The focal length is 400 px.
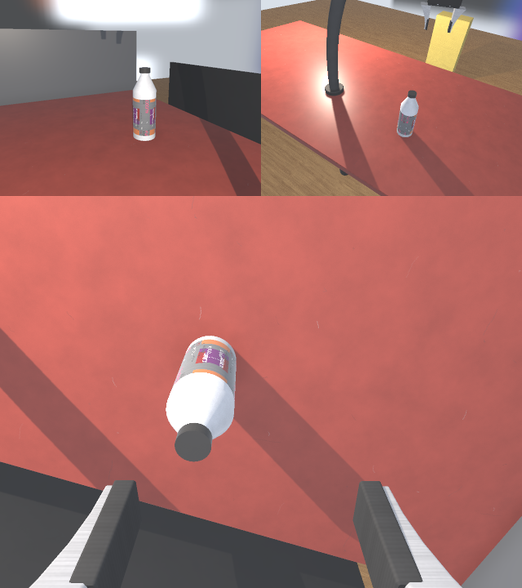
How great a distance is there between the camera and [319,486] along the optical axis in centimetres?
59.9

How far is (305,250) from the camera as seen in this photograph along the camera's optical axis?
0.454m

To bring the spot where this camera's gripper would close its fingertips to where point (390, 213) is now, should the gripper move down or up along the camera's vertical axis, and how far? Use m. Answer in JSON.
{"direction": "up", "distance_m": 0.230}

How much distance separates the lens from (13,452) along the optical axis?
0.552 meters

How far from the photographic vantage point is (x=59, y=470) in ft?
1.862

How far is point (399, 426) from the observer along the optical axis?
22.04 inches

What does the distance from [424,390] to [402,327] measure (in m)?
0.098

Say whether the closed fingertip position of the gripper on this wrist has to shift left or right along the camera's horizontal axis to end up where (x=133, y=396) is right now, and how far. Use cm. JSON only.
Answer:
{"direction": "left", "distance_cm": 16.4}

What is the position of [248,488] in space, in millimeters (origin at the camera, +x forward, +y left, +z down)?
(595, 19, 145)

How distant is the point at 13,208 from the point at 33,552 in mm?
607

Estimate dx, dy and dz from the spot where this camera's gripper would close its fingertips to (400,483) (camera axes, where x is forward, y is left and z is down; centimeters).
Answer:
(48.5, -21.6, 10.7)

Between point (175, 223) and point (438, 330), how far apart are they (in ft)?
1.125

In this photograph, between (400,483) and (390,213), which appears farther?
(400,483)

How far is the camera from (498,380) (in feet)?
1.756

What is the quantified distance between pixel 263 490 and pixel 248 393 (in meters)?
0.162

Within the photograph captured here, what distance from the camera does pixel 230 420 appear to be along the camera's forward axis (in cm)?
37.9

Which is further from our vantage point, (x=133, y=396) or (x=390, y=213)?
(x=133, y=396)

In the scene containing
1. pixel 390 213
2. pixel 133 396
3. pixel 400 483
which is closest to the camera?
pixel 390 213

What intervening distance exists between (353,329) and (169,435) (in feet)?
0.933

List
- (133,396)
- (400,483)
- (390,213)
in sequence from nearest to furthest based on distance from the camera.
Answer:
1. (390,213)
2. (133,396)
3. (400,483)

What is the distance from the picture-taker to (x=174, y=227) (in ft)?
1.438

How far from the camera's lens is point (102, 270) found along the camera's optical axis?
0.454 m

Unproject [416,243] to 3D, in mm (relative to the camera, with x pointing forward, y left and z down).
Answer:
(456, -179, -171)

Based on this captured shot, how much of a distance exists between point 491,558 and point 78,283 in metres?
0.750

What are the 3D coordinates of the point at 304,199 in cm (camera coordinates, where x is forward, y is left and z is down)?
(43.2, -4.7, -20.9)
